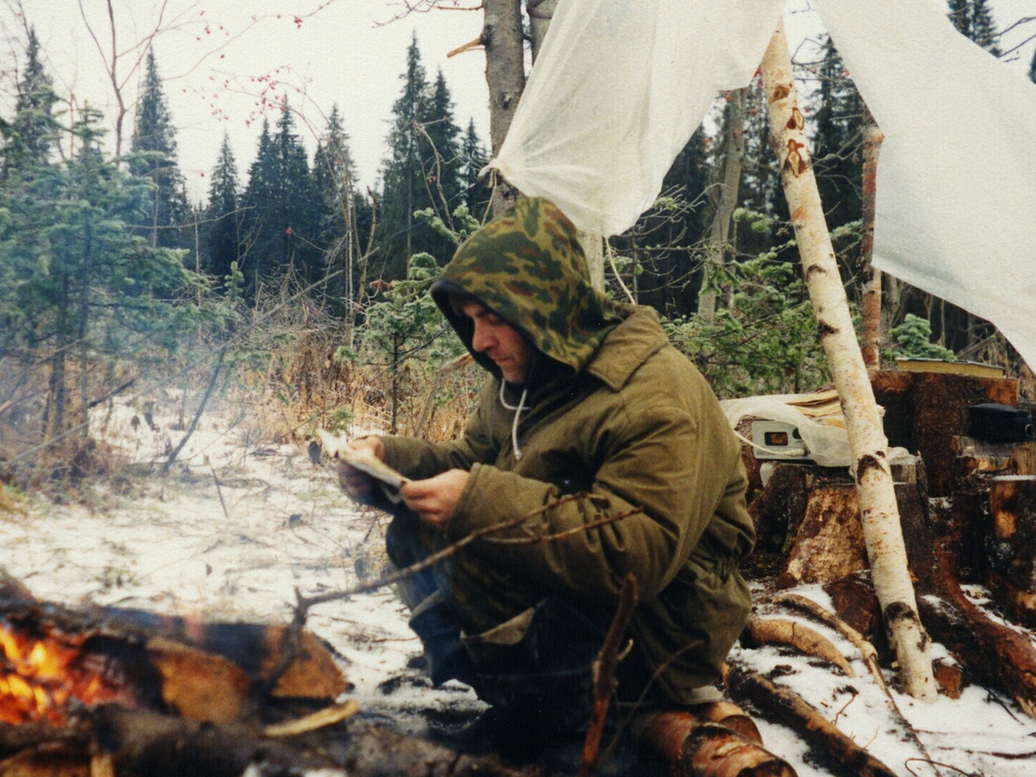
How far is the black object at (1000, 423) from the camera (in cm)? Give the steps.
Opposite edges: (969, 423), (1033, 423)
Actual size ≈ 31.5 cm
Apparent size = 1033 − 969 = 64 px
Focal length ≈ 740 px
Depth = focal length × actual size ÷ apparent size = 740 × 31.5 ÷ 64 = 364.2 cm
